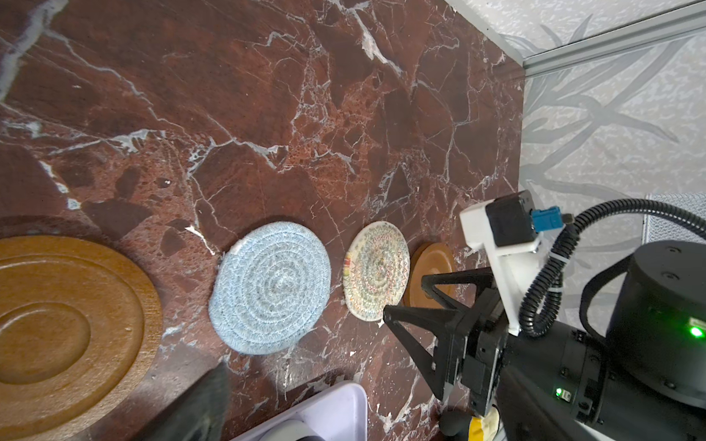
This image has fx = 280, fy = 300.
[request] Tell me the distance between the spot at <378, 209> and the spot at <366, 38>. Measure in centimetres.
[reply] 17.0cm
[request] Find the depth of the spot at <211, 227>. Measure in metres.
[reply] 0.217m
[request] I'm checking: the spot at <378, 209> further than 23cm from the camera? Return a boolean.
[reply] True
